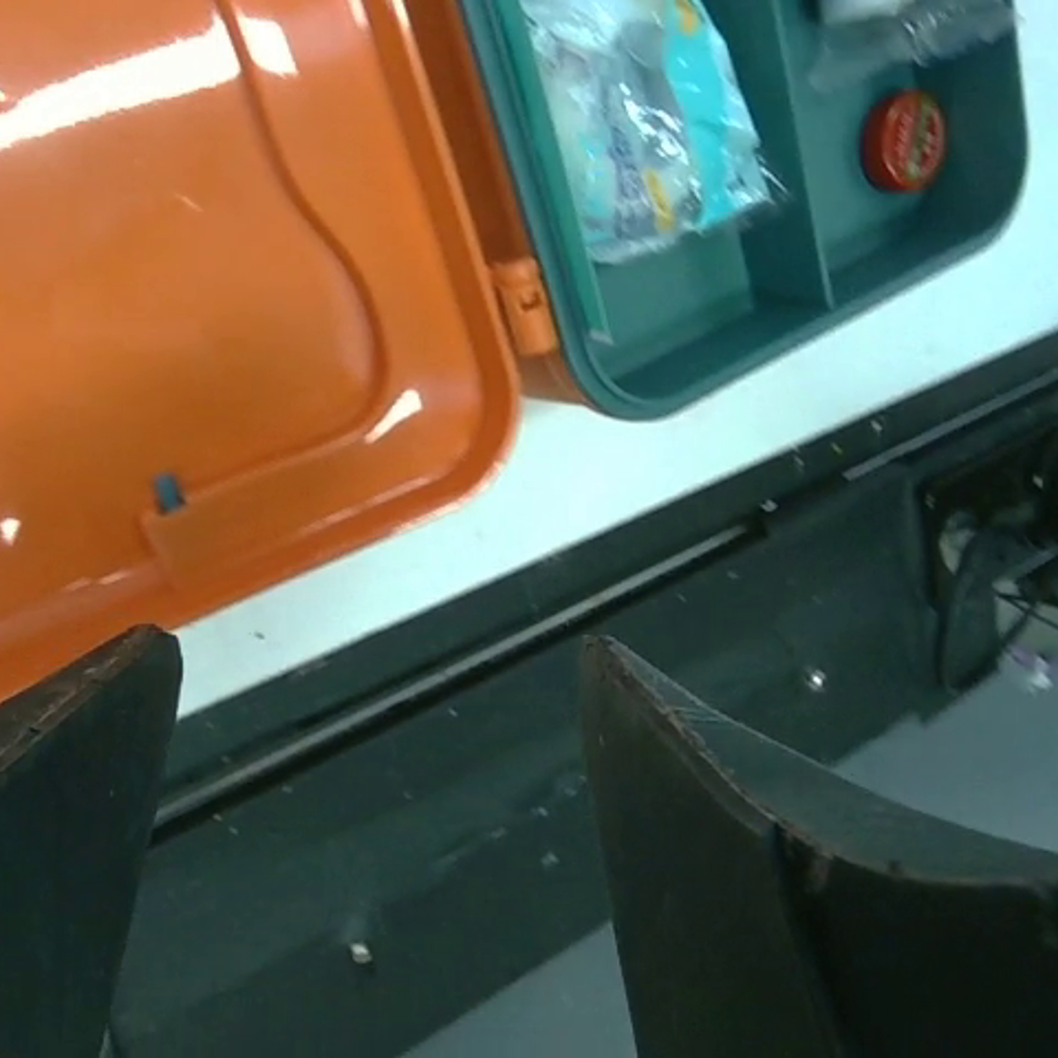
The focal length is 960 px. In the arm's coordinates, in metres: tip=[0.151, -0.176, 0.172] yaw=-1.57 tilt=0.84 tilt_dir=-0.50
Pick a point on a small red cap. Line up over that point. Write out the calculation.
Small red cap: pixel (907, 126)
Spot straight below the gripper: (237, 568)
Error right in the picture ≈ 0.182 m
Error up in the picture ≈ 0.110 m
Picture right, in the arm's axes = (cos(yaw), sin(yaw)) = (cos(-1.57), sin(-1.57)) = (0.001, -1.000)
Picture up, in the arm's axes = (-sin(yaw), cos(yaw)) = (1.000, 0.001)
Move = error right × picture right + error up × picture up = 0.182 × (0.001, -1.000) + 0.110 × (1.000, 0.001) = (0.110, -0.182) m
New position = tip + move = (0.151, -0.176) + (0.110, -0.182) = (0.261, -0.358) m
Distance to move = √(0.110² + (-0.182)²) = 0.213 m
Lined up before moving (within 0.02 m)? 0.213 ≥ 0.02, so no
